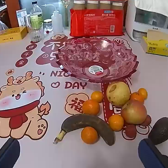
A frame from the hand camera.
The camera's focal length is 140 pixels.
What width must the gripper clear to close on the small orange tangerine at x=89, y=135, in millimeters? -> 43 mm
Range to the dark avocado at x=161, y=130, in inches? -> 11.5 in
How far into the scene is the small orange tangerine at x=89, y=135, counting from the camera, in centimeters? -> 31.1 cm
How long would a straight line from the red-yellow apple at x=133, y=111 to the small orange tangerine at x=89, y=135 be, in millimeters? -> 118 mm
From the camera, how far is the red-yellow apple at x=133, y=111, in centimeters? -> 31.6 cm
